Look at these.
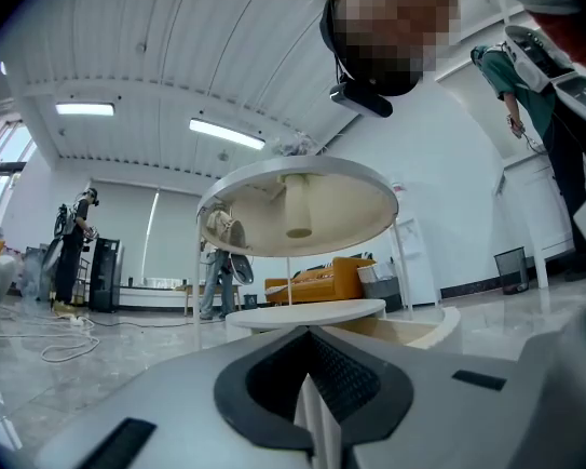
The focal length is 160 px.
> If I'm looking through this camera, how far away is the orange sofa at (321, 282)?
1.57 meters
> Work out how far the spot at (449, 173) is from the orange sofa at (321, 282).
1.75 meters
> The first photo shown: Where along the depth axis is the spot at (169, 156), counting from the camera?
2.76 meters
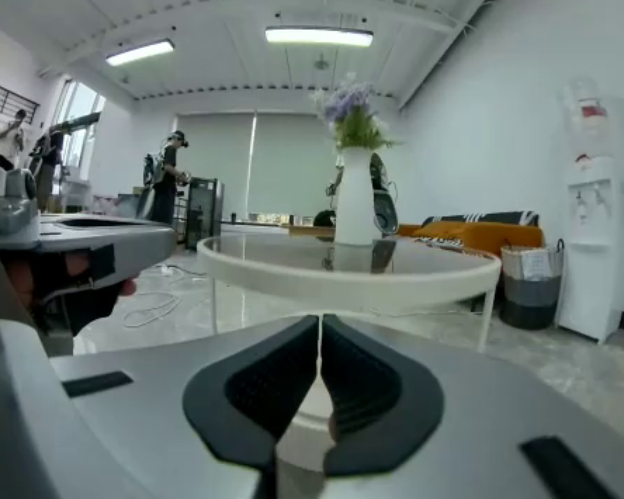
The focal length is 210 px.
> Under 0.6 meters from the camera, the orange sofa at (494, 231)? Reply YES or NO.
NO
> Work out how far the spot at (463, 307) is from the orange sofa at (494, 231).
0.52 meters
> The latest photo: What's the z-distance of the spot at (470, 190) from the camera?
1.81 meters
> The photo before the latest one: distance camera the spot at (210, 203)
0.30 meters
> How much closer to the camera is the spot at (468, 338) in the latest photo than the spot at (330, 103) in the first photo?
1.30 meters
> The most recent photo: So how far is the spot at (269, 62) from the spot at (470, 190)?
3.28 meters
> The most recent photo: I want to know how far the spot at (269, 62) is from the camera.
2.43 meters
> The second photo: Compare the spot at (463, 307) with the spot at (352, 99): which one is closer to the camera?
the spot at (352, 99)
